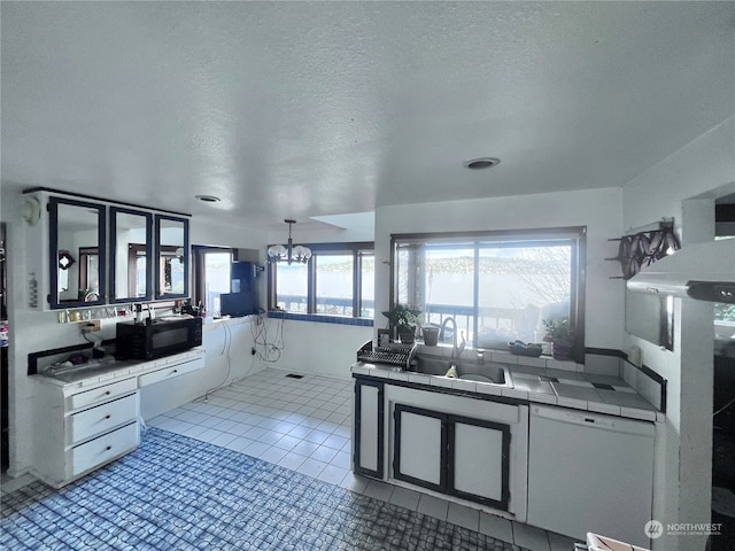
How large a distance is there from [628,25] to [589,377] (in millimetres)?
2187

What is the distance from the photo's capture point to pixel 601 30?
2.36 ft

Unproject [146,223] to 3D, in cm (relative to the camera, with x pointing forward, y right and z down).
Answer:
(290, -218, -52)

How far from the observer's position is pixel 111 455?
95.6 inches

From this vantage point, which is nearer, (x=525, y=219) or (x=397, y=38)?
(x=397, y=38)

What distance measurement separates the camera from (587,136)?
4.34 ft

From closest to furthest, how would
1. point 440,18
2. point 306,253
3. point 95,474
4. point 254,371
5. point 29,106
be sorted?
point 440,18 < point 29,106 < point 95,474 < point 306,253 < point 254,371

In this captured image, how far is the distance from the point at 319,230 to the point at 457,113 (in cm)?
357

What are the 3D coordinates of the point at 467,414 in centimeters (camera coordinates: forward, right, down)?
(197, 68, 94)

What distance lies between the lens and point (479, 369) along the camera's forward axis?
2.39m

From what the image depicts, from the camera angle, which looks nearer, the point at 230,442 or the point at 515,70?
the point at 515,70

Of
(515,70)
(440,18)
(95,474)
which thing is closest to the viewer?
(440,18)

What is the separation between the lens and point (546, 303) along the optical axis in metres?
2.47

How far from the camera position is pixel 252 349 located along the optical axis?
469cm

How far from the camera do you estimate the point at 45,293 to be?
7.39 feet

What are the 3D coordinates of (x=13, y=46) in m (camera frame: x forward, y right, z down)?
(0.77, -0.93, -0.60)

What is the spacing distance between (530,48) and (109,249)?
3.29 m

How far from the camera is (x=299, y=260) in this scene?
3.89m

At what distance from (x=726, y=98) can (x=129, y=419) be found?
4.10 metres

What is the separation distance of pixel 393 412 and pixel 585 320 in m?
1.62

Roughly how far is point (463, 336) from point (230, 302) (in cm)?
335

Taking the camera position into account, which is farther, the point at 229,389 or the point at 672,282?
the point at 229,389

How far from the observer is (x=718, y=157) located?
123cm
